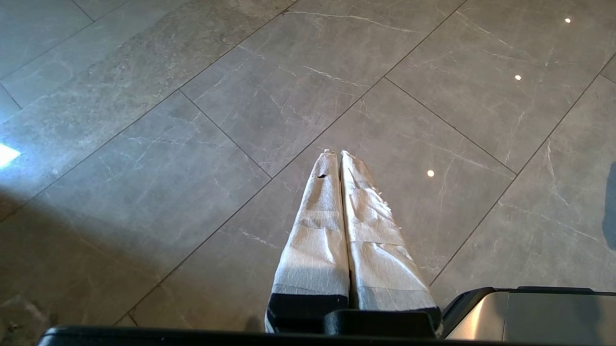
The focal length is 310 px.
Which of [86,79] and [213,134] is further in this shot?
[86,79]

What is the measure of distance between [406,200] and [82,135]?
0.81 meters

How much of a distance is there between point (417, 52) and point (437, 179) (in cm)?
37.8

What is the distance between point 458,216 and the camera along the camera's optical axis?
27.35 inches

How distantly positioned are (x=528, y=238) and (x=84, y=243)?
97.2cm

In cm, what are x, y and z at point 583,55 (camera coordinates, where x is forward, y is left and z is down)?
(85.6, -75.9, -34.1)

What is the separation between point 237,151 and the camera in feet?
2.49

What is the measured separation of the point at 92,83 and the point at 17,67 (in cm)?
23.4

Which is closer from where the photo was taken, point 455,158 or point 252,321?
point 252,321

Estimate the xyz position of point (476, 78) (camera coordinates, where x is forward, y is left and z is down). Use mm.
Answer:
(831, -450, -270)

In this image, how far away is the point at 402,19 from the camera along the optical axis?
90.9 centimetres

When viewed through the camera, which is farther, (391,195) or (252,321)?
(391,195)

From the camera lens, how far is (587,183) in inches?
28.34

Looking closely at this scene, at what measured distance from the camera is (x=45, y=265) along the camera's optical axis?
66.8 centimetres

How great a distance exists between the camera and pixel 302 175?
735 millimetres

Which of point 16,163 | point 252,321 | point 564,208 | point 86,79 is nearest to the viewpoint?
point 252,321

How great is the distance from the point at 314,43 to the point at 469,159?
516 millimetres

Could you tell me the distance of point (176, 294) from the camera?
2.110 feet

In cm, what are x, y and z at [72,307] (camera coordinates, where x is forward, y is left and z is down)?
(63.7, 48.2, 26.4)

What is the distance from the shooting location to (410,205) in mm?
705

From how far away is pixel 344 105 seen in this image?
804 millimetres

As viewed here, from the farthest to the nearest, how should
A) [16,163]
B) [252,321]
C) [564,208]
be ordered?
1. [16,163]
2. [564,208]
3. [252,321]

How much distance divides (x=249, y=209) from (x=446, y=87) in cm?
59.7
